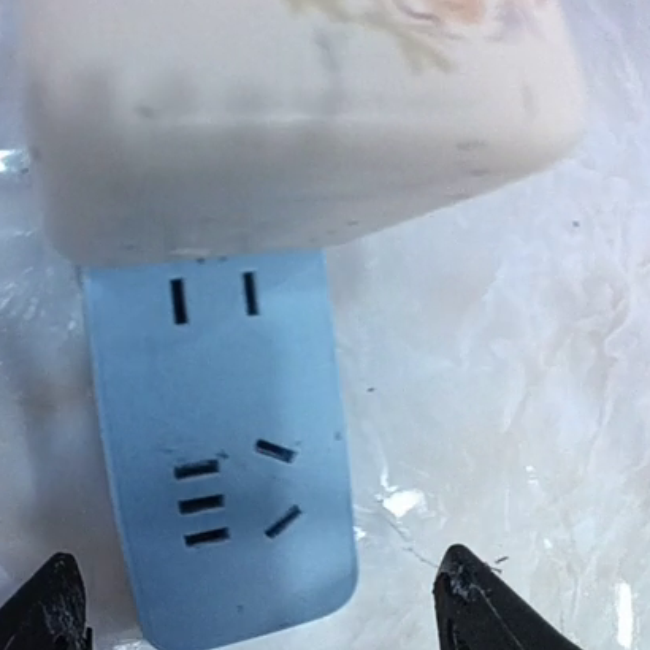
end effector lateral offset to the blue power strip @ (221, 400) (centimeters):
left 0.7
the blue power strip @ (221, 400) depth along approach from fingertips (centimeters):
2.0
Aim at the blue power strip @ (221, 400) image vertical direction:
up
